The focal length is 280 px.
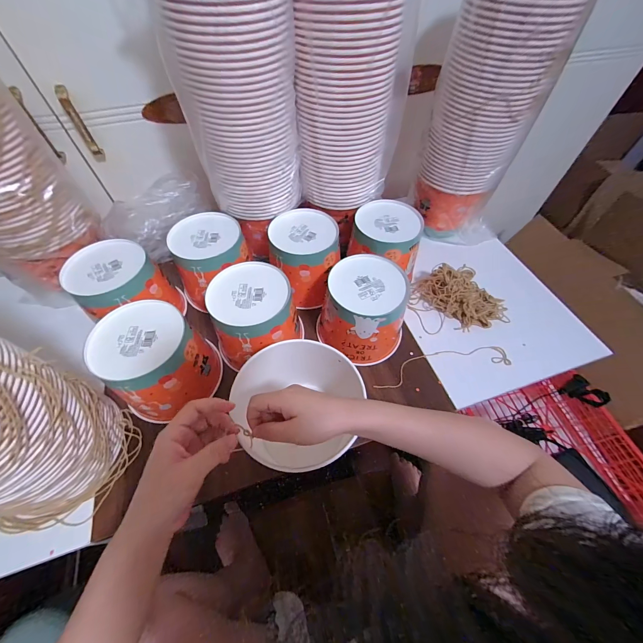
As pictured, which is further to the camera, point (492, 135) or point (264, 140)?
point (492, 135)

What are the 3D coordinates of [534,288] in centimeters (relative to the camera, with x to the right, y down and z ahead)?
(50.5, -7.8, 67.5)

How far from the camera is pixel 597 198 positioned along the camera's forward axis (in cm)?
110.9

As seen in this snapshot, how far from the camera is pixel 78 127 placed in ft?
1.61

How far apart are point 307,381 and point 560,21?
62.7 centimetres

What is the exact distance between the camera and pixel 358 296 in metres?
0.45

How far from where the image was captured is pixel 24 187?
424mm

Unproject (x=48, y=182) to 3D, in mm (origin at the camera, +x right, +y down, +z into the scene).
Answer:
(-430, -219, 449)

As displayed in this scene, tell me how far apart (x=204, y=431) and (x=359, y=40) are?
1.715 feet

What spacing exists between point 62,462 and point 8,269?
15.51 inches

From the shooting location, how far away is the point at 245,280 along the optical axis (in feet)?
1.54

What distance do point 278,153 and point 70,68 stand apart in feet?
1.16

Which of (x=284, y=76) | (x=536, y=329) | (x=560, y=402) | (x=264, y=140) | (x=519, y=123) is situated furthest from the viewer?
(x=560, y=402)

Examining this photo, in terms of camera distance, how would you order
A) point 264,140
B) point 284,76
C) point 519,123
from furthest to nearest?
point 519,123, point 264,140, point 284,76

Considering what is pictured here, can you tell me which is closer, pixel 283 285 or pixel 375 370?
pixel 283 285

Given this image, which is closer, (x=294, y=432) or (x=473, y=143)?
(x=294, y=432)

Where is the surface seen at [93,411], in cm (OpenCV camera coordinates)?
(-31.2, 12.4, 38.9)

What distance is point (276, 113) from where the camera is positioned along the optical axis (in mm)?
418

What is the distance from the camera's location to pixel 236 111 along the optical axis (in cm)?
39.7

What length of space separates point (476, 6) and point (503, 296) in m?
0.59

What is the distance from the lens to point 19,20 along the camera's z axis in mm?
404

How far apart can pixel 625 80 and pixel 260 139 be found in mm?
1054

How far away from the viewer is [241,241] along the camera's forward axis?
522 millimetres
